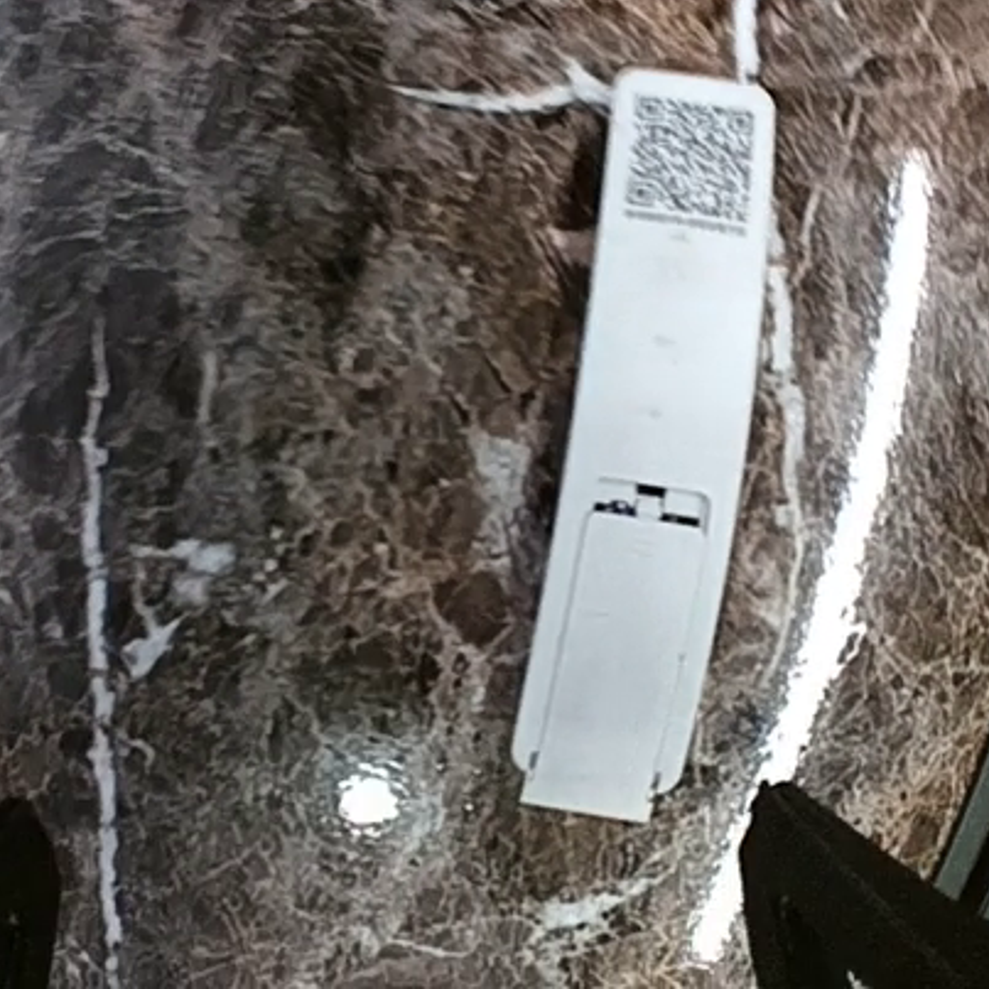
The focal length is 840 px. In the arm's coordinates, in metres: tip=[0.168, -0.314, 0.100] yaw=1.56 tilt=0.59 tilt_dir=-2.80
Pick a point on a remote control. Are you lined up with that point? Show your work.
Remote control: pixel (658, 447)
Going straight down, the gripper lands at: (489, 695)
Gap right in the image ≈ 0.036 m
Gap up in the image ≈ 0.052 m
Image right, in the arm's axes = (cos(yaw), sin(yaw)) = (cos(1.56), sin(1.56)) = (0.011, 1.000)
Image up, in the arm's axes = (-sin(yaw), cos(yaw)) = (-1.000, 0.011)
Move = gap right * image right + gap up * image up = 0.036 * (0.011, 1.000) + 0.052 * (-1.000, 0.011) = (-0.052, 0.037) m
New position = tip + move = (0.168, -0.314) + (-0.052, 0.037) = (0.116, -0.277) m
Length of the move = sqrt((-0.052)^2 + 0.037^2) = 0.064 m
Lined up (within 0.02 m)? 0.064 >= 0.02, so no
